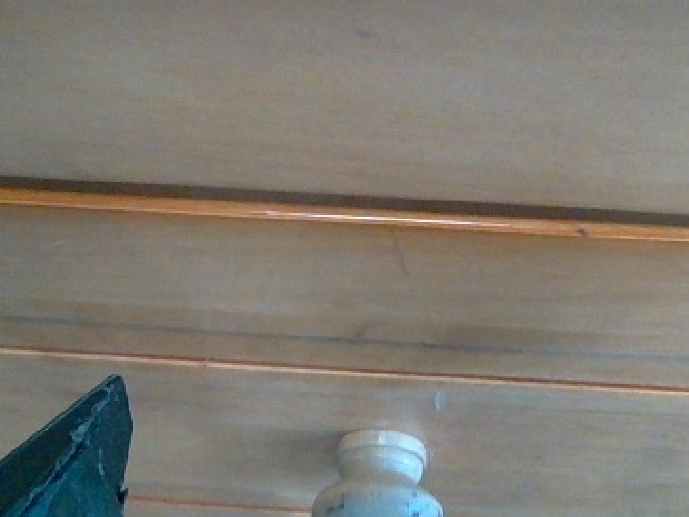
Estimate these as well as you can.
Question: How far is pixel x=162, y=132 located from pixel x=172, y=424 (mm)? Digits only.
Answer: 82

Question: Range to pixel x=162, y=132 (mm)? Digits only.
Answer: 91

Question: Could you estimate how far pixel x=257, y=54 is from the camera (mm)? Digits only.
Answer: 80

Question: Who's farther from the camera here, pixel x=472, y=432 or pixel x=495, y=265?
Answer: pixel x=472, y=432

